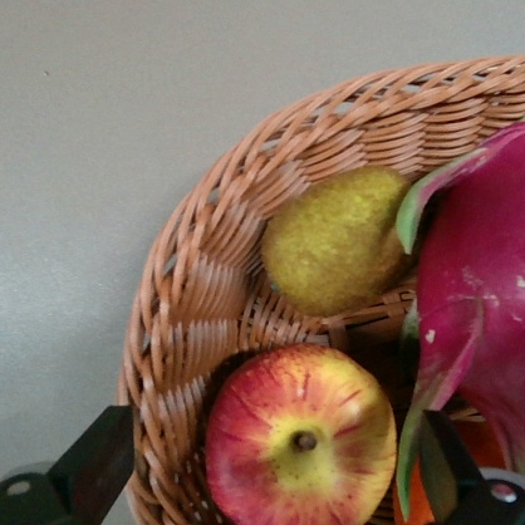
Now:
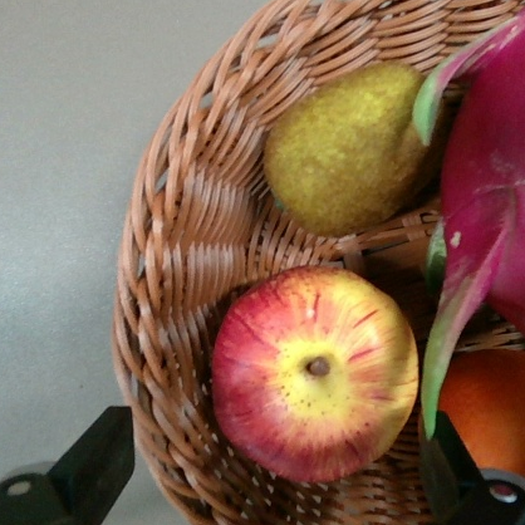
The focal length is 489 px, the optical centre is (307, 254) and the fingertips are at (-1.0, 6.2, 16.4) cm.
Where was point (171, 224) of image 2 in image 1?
[176, 305]
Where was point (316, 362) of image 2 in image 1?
[305, 437]
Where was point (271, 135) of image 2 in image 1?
[270, 226]
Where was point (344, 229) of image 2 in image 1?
[333, 311]
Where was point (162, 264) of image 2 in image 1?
[166, 342]
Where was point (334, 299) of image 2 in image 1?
[322, 379]
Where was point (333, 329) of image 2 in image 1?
[321, 407]
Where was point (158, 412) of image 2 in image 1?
[154, 481]
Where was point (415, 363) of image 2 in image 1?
[393, 439]
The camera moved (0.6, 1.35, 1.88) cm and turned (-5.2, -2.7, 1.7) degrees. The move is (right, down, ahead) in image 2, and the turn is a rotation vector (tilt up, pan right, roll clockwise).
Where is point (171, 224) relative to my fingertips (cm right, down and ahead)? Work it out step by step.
Same point in image 1: (176, 305)
Lens distortion: small
Corrected for the turn = (176, 305) rotated by (5.2, 2.7, -1.7) degrees = (202, 264)
Disparity in y = 264 - 224 = 40 px
Pixels from centre = 264 - 254 = 10 px
Depth = (focal length × move down - pixels from centre × move ahead) / disparity = (489 × 1.35 - 10 × 1.88) / 40 = (660.15 - 18.8) / 40 = 641.35 / 40 = 16.0 cm
Right of the camera = (x - centre x) × depth / focal length = (171 - 307) × 16.0 / 489 = -4.4 cm
Down from the camera = (y - centre y) × depth / focal length = (224 - 254) × 16.0 / 489 = -1.0 cm
From the fingertips = (right, down, depth) - fingertips = (-4.4, -1.0, 16.0) - (-1.0, 6.2, 16.4) = (-3.4, -7.2, -0.4) cm
Between the fingers? no
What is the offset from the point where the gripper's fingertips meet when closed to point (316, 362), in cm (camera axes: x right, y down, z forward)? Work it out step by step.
Same point in image 1: (305, 437)
Lens distortion: small
Corrected for the turn = (305, 437) rotated by (5.2, 2.7, -1.7) degrees = (332, 388)
Disparity in y = 388 - 362 = 26 px
Pixels from centre = 388 - 254 = 134 px
Depth = (focal length × move down - pixels from centre × move ahead) / disparity = (489 × 1.35 - 134 × 1.88) / 26 = (660.15 - 251.92) / 26 = 408.23 / 26 = 15.7 cm
Right of the camera = (x - centre x) × depth / focal length = (316 - 307) × 15.7 / 489 = 0.3 cm
Down from the camera = (y - centre y) × depth / focal length = (362 - 254) × 15.7 / 489 = 3.5 cm
From the fingertips = (right, down, depth) - fingertips = (0.3, 3.5, 15.7) - (-1.0, 6.2, 16.4) = (1.3, -2.7, -0.7) cm
Between the fingers? no
